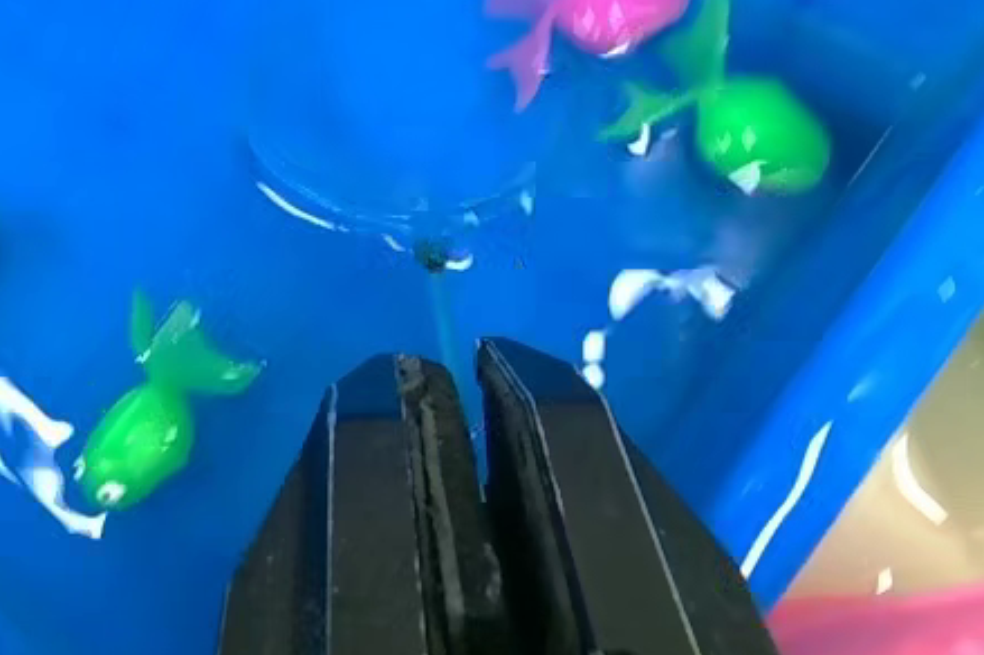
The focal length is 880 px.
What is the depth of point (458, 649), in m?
0.060
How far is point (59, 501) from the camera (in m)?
0.161
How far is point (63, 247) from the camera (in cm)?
17.7
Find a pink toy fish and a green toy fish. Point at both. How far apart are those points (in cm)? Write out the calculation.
Pink toy fish: pixel (613, 3), depth ~ 17.2 cm
Green toy fish: pixel (758, 135), depth ~ 16.0 cm
Difference across the image ~ 3.7 cm
Depth difference = 17.2 - 16.0 = 1.2 cm
Total distance = sqrt(difference across the image**2 + depth difference**2) = sqrt(3.7**2 + 1.2**2) = 3.9 cm
